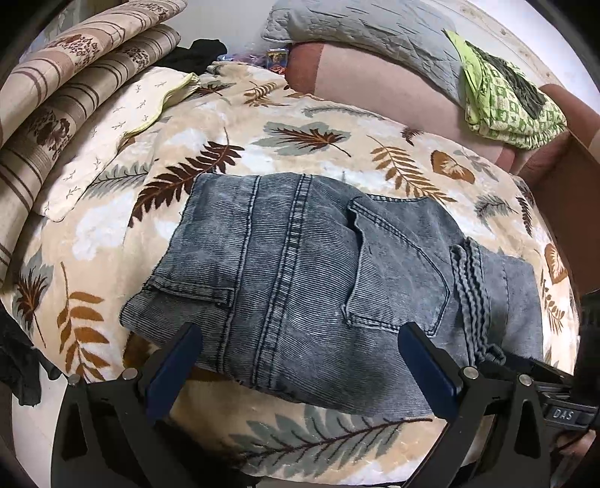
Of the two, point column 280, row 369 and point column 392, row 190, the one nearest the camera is point column 280, row 369.
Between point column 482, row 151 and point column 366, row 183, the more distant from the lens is point column 482, row 151.
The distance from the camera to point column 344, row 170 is 283 mm.
